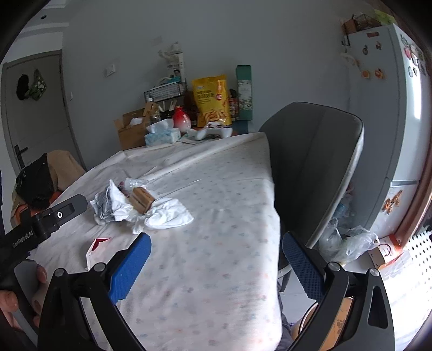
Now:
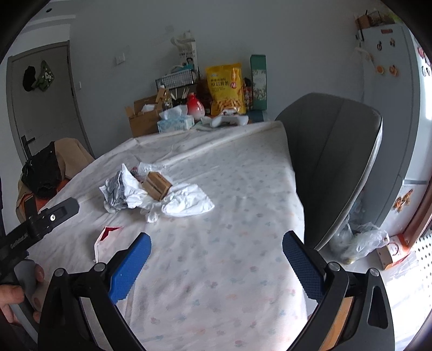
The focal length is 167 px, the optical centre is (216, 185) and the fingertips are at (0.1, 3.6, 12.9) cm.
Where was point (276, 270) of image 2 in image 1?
[247, 277]
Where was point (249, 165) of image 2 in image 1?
[228, 178]
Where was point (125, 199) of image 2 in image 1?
[113, 212]
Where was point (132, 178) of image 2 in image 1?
[119, 193]
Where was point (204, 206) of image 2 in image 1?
[184, 218]
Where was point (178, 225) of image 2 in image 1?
[160, 236]
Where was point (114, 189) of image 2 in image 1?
[103, 203]
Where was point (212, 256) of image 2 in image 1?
[190, 264]
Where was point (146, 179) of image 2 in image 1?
[132, 194]
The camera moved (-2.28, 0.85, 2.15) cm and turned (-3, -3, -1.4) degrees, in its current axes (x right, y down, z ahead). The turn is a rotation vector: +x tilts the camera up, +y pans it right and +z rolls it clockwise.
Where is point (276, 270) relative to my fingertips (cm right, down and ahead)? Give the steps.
Match in image 1: (247, 277)
Lens distortion: too large to triangulate
Depth ≈ 16.3 cm
Right of the camera ≈ 6.8 cm
Down from the camera ≈ 9.7 cm
From the fingertips = (right, down, depth) - fingertips = (6.8, 9.7, 16.3) - (0.1, 3.6, 12.9) = (6.7, 6.1, 3.4) cm
Is that point where the fingertips would close? no
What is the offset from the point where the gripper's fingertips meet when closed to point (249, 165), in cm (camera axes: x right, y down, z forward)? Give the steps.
Match in image 1: (228, 178)
Lens distortion: small
With the camera's turn undone = (228, 178) rotated by (3, 3, 1.4) degrees = (237, 170)
Disparity in x = 237 - 249 = -12 px
Pixels from centre = 237 - 216 = 21 px
Depth = (focal length · move right - pixels from centre · move ahead) / disparity = (167 · (-2.28) - 21 · 2.15) / (-12) = (-380.76 - 45.15) / (-12) = -425.91 / (-12) = 35.5 cm
Right of the camera ≈ 7.2 cm
Down from the camera ≈ -4.2 cm
From the fingertips = (right, down, depth) - fingertips = (7.2, -4.2, 35.5) - (0.1, 3.6, 12.9) = (7.1, -7.8, 22.6) cm
Is that point where the fingertips would close? no
